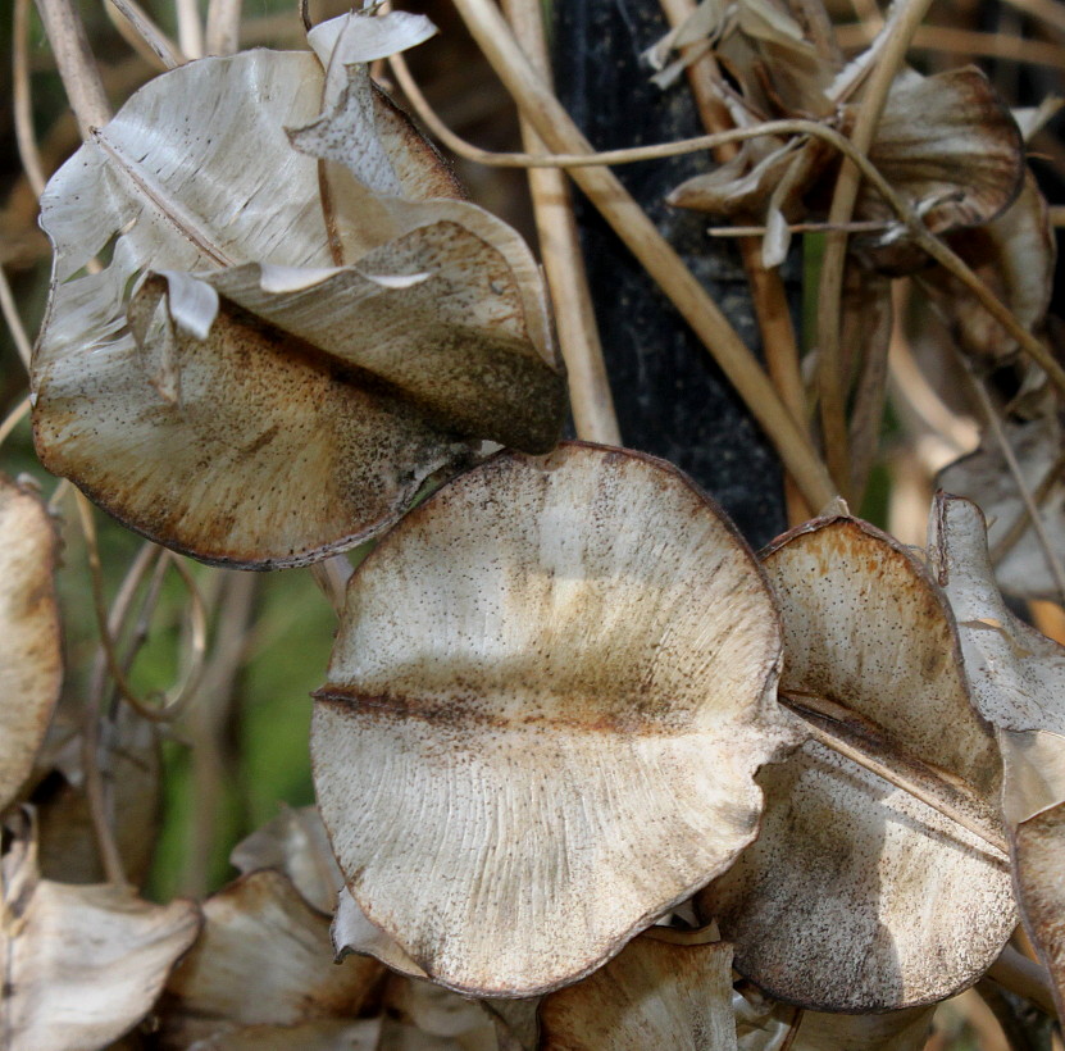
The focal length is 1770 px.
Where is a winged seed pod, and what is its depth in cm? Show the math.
Position in the image: (278, 309)
Edges: (255, 567), (317, 28)
Span in pixels = sqrt((317 - 255)^2 + (567 - 28)^2) = 543 px
Real span: about 3.3 cm
Distance = focal length * real span / span in pixels = 1770 * 3.3 / 543 = 10.8 cm
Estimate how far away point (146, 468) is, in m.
0.11
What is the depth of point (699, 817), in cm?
10.2
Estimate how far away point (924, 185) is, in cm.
14.3
